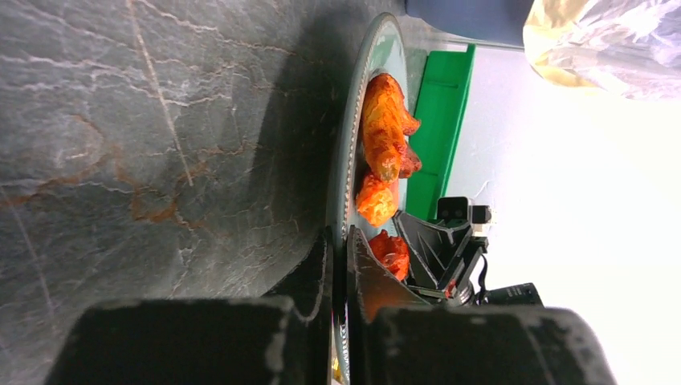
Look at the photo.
Estimate how far from the lens the point at (90, 60) is.
Answer: 7.5 cm
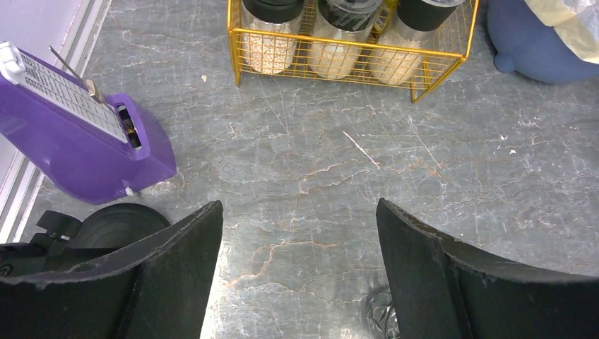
Estimate how far from the lens the point at (199, 316) is.
Answer: 11.3 cm
